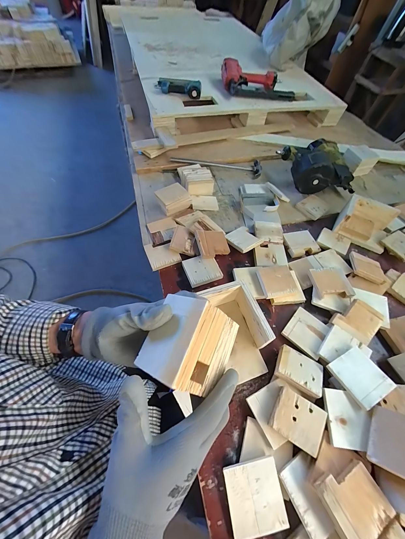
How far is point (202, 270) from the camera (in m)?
0.57
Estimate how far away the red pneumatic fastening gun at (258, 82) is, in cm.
98.7
